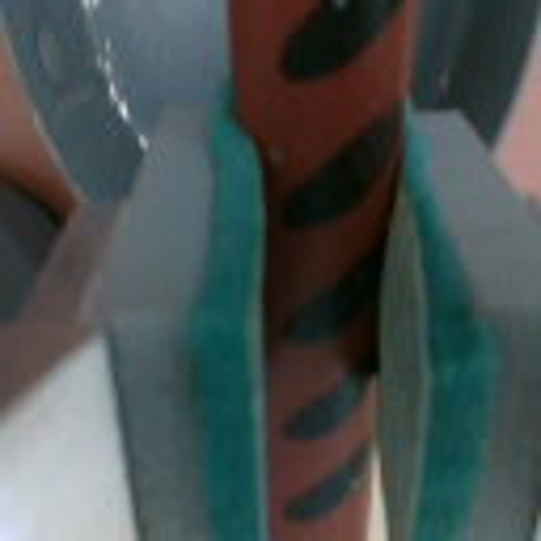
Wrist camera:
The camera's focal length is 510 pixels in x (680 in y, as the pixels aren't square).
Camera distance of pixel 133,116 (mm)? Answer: 182
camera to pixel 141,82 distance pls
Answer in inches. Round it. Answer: 7
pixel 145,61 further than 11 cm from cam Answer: yes
